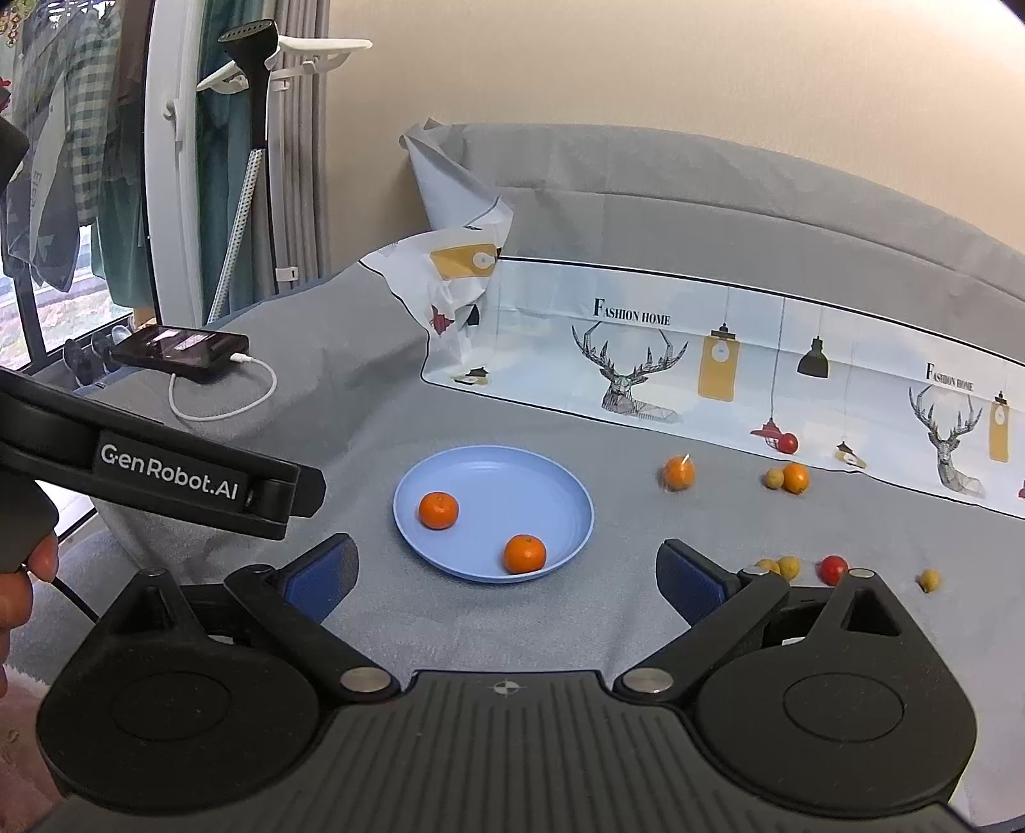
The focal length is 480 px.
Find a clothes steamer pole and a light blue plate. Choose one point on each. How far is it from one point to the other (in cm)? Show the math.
Clothes steamer pole: at (257, 129), depth ≈ 65.3 cm
Light blue plate: at (500, 468), depth ≈ 53.2 cm
Offset in the image plane ≈ 73.7 cm
Depth offset = 65.3 - 53.2 = 12.1 cm
Total distance = sqrt(offset in the image plane^2 + depth offset^2) = sqrt(73.7^2 + 12.1^2) = 74.7 cm
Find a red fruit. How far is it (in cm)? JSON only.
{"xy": [833, 569], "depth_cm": 39.4}
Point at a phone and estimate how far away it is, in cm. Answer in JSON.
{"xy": [180, 351], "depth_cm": 37.4}
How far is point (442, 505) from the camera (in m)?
0.444
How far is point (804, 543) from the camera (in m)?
0.449
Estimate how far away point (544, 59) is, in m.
0.732
